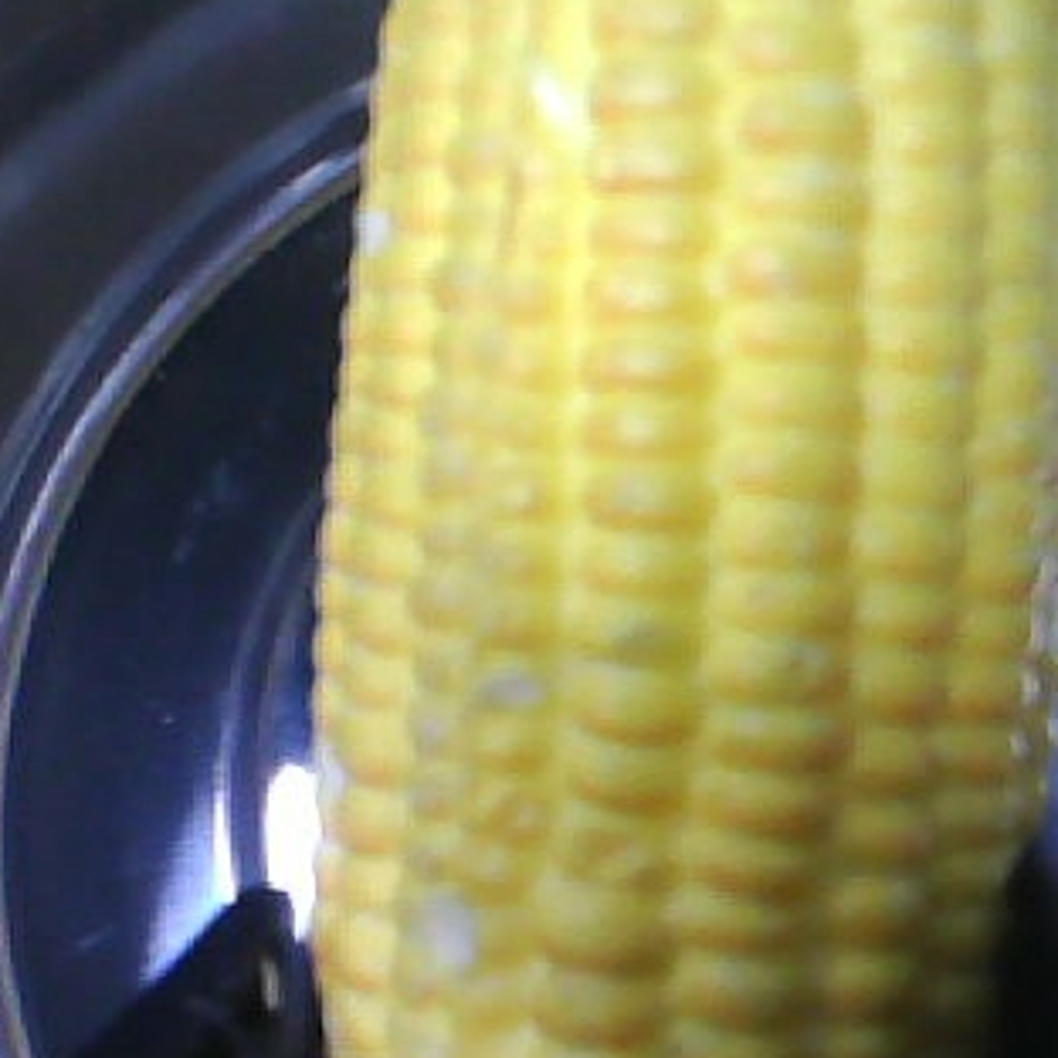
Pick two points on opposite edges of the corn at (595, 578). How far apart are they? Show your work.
Actual size ~ 4.3 cm
Endpoints: (323, 568), (1048, 596)
Size in pixels = sqrt((1048 - 323)**2 + (596 - 568)**2) = 726 px
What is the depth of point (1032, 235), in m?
0.095
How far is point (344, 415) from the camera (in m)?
0.103
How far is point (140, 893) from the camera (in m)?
0.190
